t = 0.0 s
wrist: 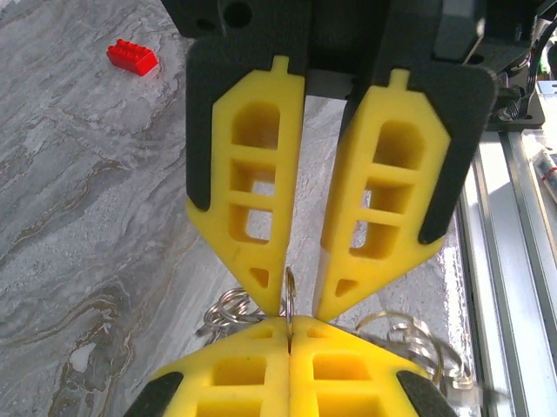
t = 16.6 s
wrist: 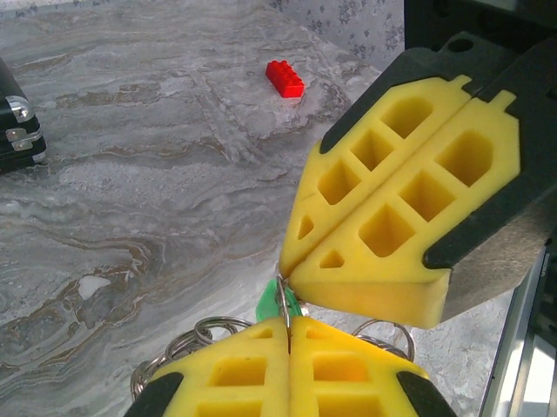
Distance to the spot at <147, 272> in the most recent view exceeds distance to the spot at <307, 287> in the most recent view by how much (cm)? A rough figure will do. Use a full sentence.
The range offset of the spot at <147, 272> in the most recent view beyond the spot at <307, 287> in the most recent view is 19 centimeters.
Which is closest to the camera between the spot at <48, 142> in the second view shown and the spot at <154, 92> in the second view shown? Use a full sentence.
Comparing how far the spot at <48, 142> in the second view shown and the spot at <154, 92> in the second view shown are from the camera, the nearer is the spot at <48, 142> in the second view shown.
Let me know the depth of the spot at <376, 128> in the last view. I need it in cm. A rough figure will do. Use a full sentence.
Seen from the camera, the spot at <376, 128> in the last view lies at a depth of 9 centimeters.
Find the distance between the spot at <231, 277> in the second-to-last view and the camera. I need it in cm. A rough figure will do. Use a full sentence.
The spot at <231, 277> in the second-to-last view sits 29 centimeters from the camera.
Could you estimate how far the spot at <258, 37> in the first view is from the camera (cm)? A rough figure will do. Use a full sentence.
From where the picture was taken, the spot at <258, 37> in the first view is about 7 centimeters away.
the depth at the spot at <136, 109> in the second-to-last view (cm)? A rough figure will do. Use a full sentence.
The scene depth at the spot at <136, 109> in the second-to-last view is 42 centimeters.
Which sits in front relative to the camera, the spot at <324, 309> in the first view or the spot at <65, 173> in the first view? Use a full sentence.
The nearer to the camera, of the spot at <324, 309> in the first view and the spot at <65, 173> in the first view, is the spot at <324, 309> in the first view.
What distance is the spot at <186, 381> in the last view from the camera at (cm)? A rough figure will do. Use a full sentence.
Relative to the camera, the spot at <186, 381> in the last view sits at a depth of 6 centimeters.
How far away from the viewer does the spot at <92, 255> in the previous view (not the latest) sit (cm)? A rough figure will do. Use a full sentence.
The depth of the spot at <92, 255> in the previous view (not the latest) is 32 centimeters.
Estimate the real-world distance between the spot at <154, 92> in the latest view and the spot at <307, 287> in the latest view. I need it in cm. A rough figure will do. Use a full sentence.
The spot at <154, 92> in the latest view and the spot at <307, 287> in the latest view sit about 42 centimeters from each other.
